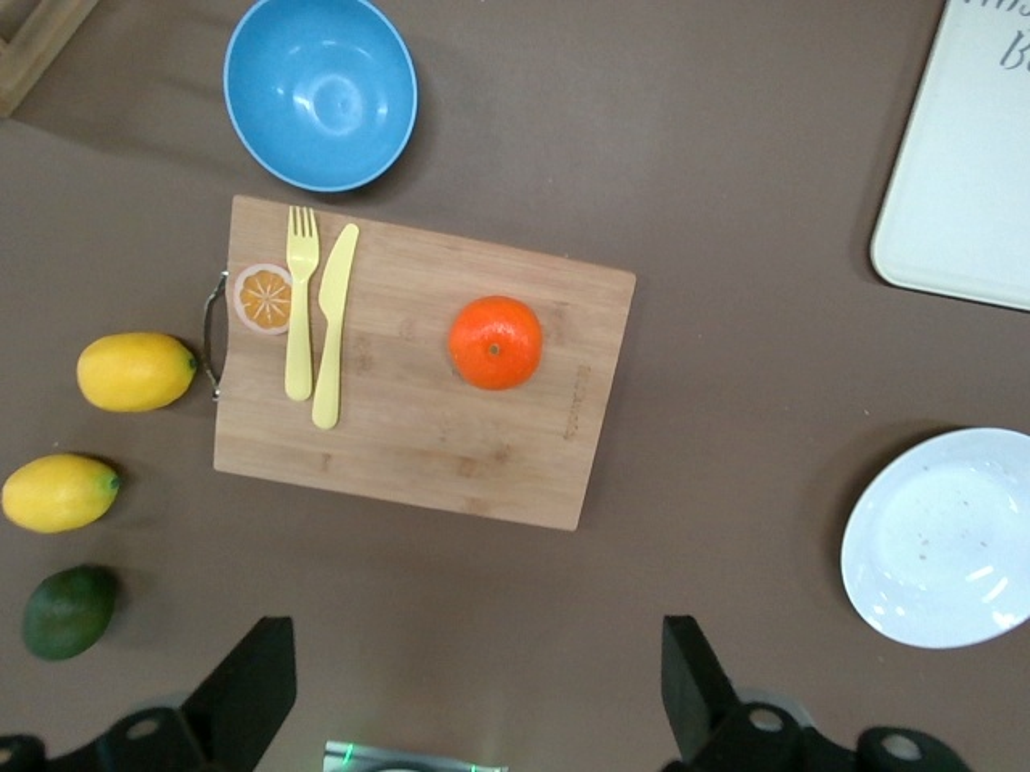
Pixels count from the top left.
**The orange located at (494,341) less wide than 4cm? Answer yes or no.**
no

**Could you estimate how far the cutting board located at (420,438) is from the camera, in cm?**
54.9

